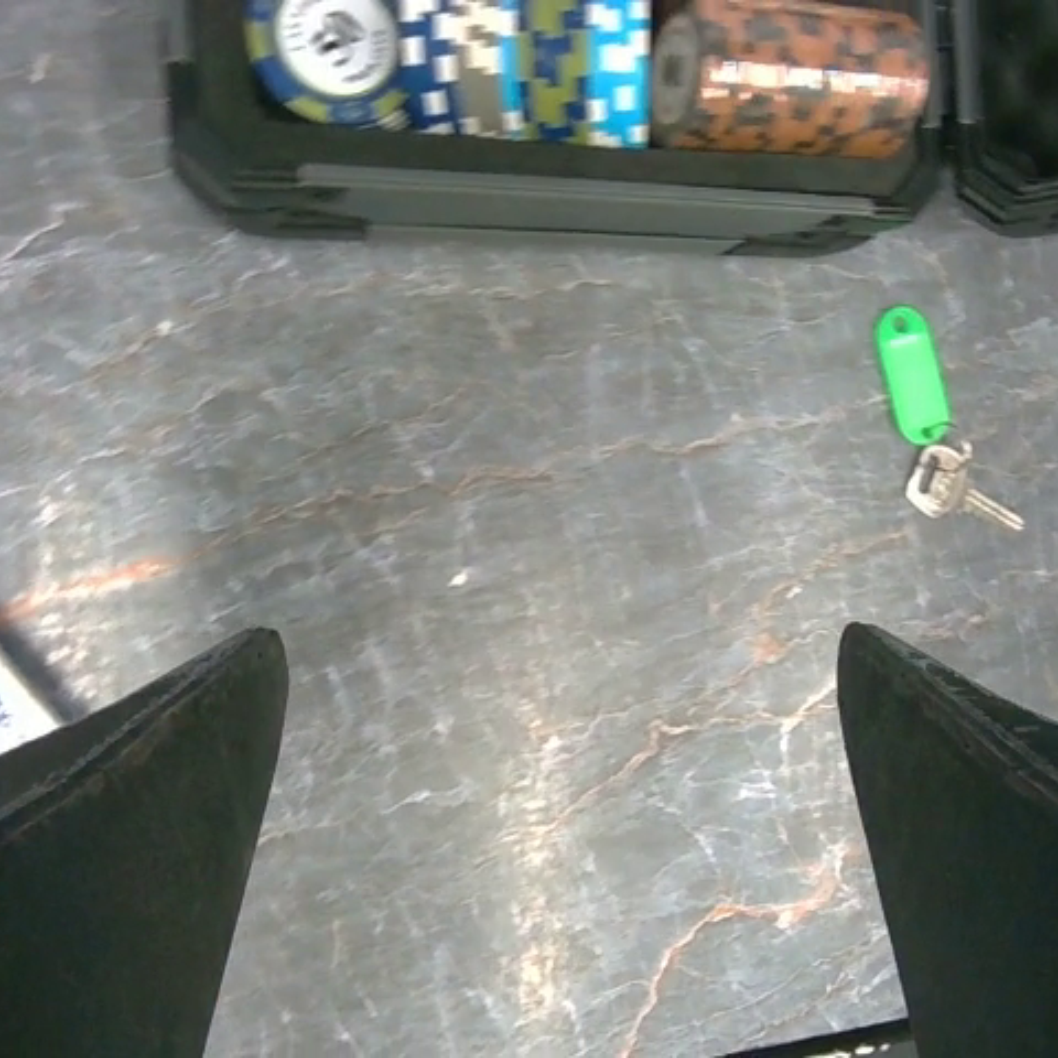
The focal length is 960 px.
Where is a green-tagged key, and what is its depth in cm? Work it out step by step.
Pixel: (902, 336)
Opposite edges: (895, 306), (930, 443)
Span in the image = √((930 - 895)² + (443 - 306)²) = 141 px
Physical span ≈ 4.9 cm
Distance = focal length × physical span / span in the image = 960 × 4.9 / 141 = 33.4 cm
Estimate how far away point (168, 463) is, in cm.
25.7
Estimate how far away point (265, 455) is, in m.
0.27
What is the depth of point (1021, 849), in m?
0.09
